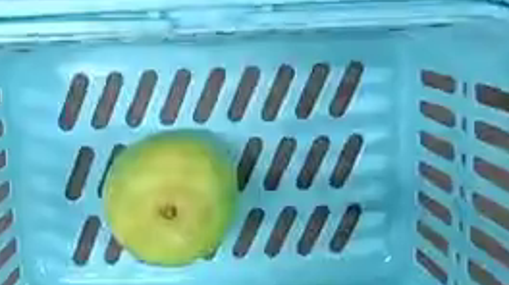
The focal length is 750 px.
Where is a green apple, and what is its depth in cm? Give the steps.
Position in the image: (168, 191)
Edges: (170, 131), (170, 264)
Apparent size = 264 - 131 = 133 px
True size: about 7.9 cm
Depth = focal length * true size / apparent size = 750 * 7.9 / 133 = 44.5 cm
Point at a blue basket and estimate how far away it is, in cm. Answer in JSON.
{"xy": [409, 116], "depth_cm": 47.8}
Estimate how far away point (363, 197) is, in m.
0.499
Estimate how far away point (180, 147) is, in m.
0.440
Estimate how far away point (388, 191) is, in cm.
49.7
